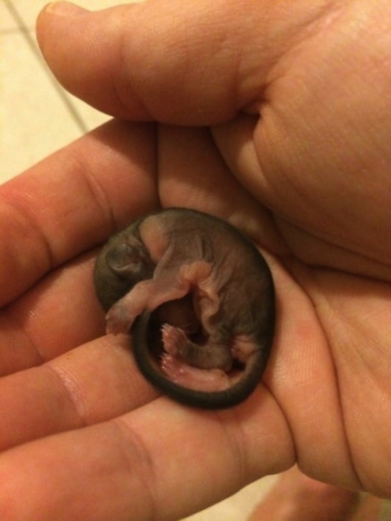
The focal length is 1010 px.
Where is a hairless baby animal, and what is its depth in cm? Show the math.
Location: (189, 305)
Edges: (139, 219), (244, 398)
Span in pixels = √((244 - 139)² + (398 - 219)²) = 208 px
True span ≈ 4.7 cm
Distance from the camera = focal length · true span / span in pixels = 1010 · 4.7 / 208 = 22.8 cm
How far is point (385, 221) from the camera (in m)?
0.217
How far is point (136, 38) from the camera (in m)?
0.219
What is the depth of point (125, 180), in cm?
24.3
